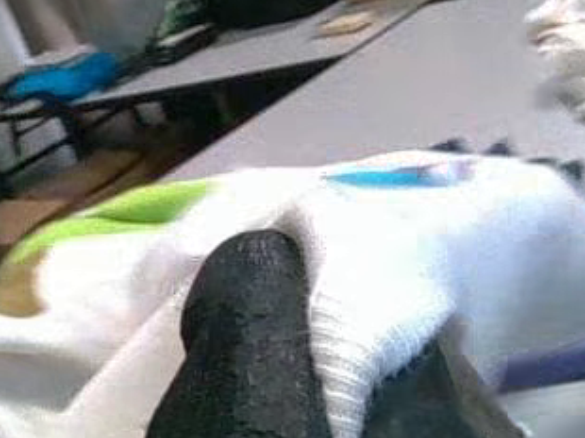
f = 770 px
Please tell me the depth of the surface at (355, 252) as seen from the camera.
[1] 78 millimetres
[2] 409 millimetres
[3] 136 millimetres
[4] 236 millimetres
1

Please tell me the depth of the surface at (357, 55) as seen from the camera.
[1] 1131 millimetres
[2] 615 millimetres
1

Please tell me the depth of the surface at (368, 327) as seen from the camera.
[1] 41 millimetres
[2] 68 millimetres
2

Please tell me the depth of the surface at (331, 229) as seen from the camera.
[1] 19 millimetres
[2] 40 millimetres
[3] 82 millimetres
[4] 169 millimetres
3

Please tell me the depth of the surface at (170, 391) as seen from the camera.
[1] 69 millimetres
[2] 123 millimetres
1

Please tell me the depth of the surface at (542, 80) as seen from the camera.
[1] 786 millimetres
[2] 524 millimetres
1

